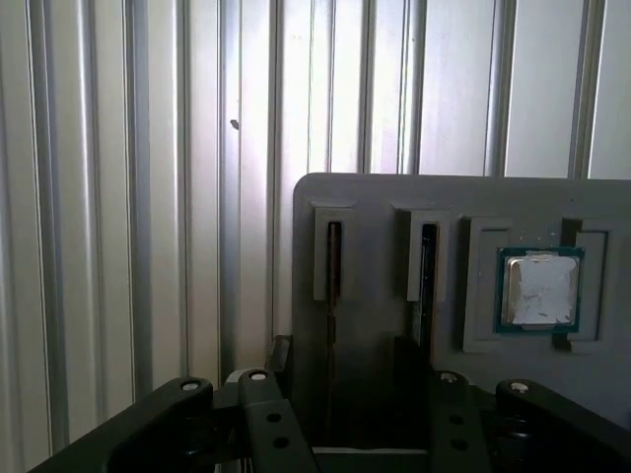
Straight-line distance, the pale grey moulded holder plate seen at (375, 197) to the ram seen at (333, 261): 34 mm.
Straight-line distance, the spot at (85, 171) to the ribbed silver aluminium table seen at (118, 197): 18 mm.
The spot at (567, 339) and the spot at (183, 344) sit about 174 mm from each other.
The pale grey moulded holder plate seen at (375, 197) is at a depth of 167 mm.
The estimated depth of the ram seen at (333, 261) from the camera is 158 mm.
